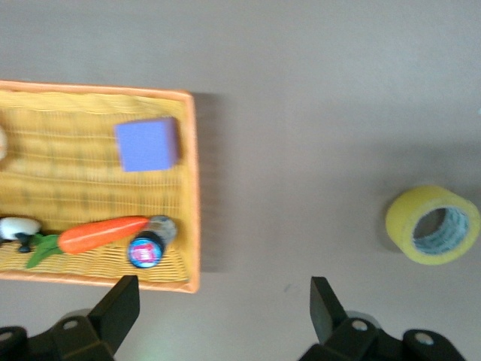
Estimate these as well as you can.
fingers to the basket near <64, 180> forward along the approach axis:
28.3 cm
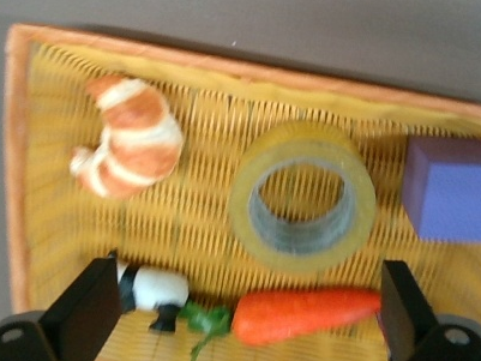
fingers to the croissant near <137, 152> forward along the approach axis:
17.5 cm
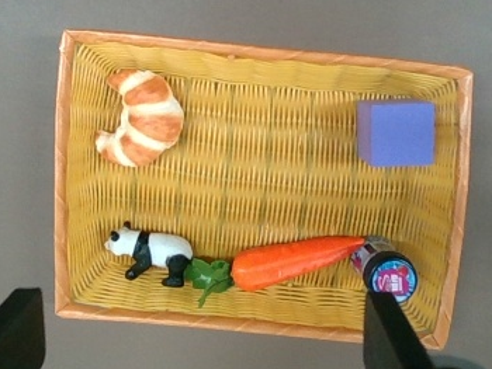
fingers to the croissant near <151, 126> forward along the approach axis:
36.7 cm
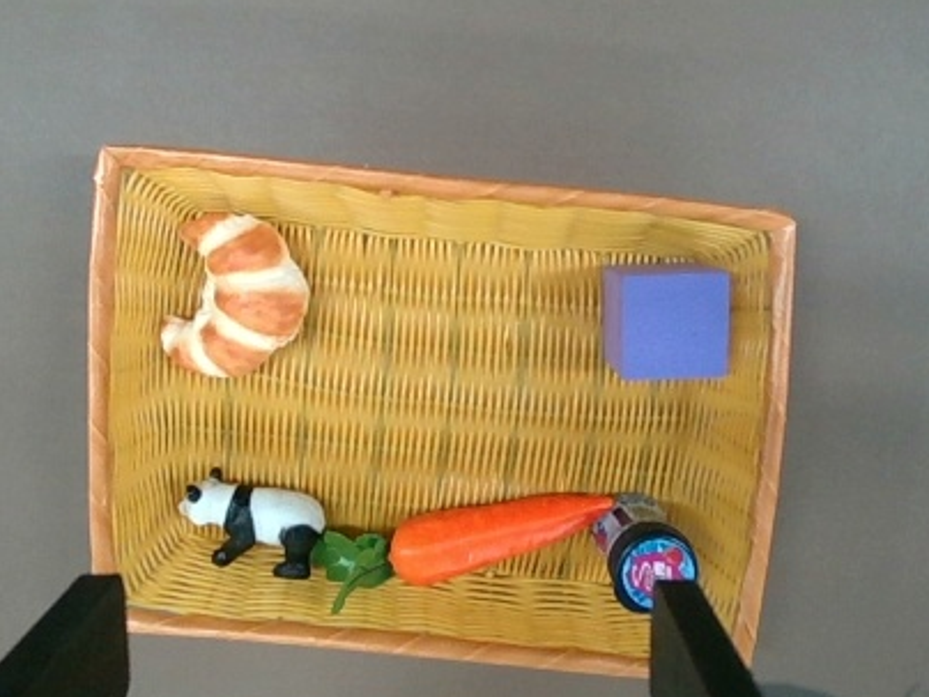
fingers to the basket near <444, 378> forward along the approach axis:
40.3 cm
